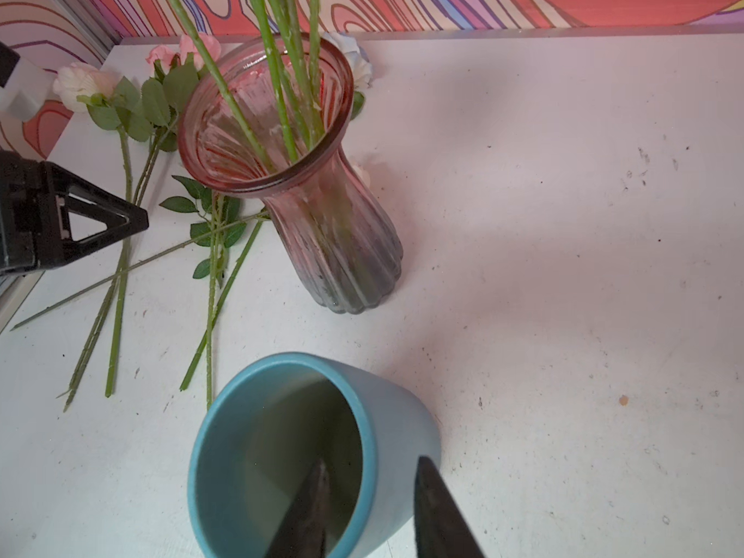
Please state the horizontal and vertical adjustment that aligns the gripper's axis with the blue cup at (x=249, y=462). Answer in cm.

left: 5.4 / down: 5.7

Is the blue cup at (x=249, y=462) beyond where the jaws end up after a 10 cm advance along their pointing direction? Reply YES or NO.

NO

